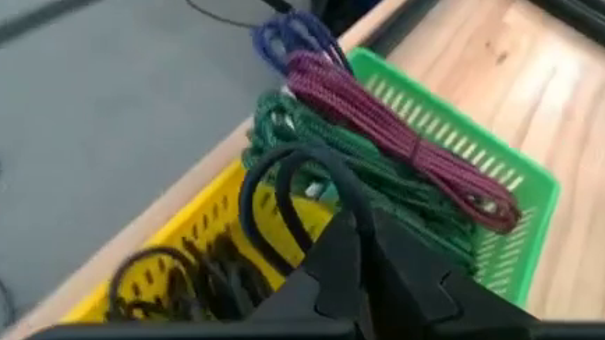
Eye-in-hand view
Depth reading at the point at 87,71? Answer in centimetres. Round it. Answer: 131
If I'm looking through this camera, how far away is the point at 147,52? Answer in centimetres. Round it. Answer: 140
Which is further into the scene, the point at 24,257 or the point at 261,289? Answer: point at 24,257
Give the depth of the point at 513,277 relative to the camera. Answer in centimetres. Round it. Answer: 23
